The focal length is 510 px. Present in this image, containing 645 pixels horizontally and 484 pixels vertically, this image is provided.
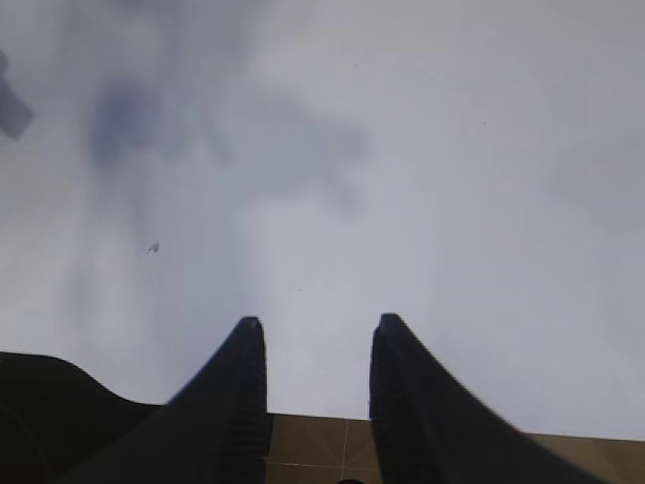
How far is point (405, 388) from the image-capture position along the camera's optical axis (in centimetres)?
8.7

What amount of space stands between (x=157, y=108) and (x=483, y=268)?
0.233 meters

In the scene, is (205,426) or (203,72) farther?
(203,72)

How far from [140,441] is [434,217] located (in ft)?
0.933

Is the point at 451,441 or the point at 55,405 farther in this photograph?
the point at 55,405

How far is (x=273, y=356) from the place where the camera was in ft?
1.094

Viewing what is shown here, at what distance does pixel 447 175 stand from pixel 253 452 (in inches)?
10.47

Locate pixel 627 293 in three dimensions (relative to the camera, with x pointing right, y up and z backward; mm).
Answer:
(202, -34, -347)

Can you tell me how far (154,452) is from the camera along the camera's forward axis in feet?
0.227

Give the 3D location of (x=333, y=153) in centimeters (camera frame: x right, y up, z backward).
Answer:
(0.7, 5.7, -33.0)

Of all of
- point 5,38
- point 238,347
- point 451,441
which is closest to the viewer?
point 451,441

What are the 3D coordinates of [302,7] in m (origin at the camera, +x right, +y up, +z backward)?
(-0.013, 0.149, -0.324)

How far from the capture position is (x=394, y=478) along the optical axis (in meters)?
0.100

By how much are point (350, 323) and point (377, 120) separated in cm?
13.2

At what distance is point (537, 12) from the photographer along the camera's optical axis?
0.334 meters

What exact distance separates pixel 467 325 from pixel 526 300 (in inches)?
1.67

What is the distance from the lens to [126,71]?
0.319 metres

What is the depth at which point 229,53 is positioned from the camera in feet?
1.059

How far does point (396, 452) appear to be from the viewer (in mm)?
96

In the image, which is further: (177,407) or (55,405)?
(55,405)

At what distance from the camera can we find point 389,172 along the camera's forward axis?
13.10 inches

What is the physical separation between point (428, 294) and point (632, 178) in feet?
0.510

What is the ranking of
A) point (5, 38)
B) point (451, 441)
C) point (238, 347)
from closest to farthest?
point (451, 441) < point (238, 347) < point (5, 38)
